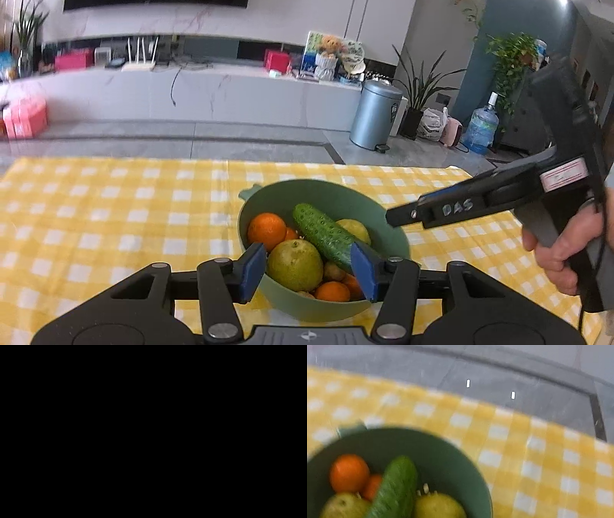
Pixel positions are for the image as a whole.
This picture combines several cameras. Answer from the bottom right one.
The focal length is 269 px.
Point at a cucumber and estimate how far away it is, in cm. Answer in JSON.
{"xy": [393, 502], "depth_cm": 23.0}
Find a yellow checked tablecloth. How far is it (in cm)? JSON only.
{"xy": [593, 498], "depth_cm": 32.9}
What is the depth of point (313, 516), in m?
0.263
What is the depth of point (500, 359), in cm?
134.8
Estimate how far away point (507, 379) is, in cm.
123.5
